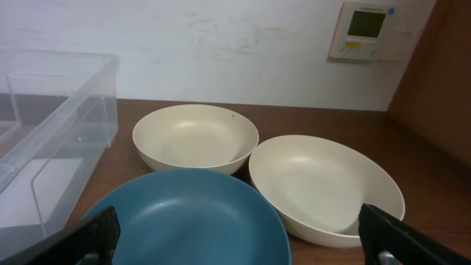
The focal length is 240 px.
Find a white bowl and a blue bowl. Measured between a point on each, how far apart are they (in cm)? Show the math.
White bowl: pixel (196, 136), depth: about 46.2 cm
Blue bowl: pixel (196, 218), depth: about 28.9 cm
Difference in the image plane: about 9.9 cm
Depth difference = 46.2 - 28.9 = 17.3 cm
Total distance = sqrt(difference in the image plane^2 + depth difference^2) = sqrt(9.9^2 + 17.3^2) = 19.9 cm
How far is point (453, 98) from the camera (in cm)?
52.3
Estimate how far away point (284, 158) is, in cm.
40.2
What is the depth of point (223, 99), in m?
0.622
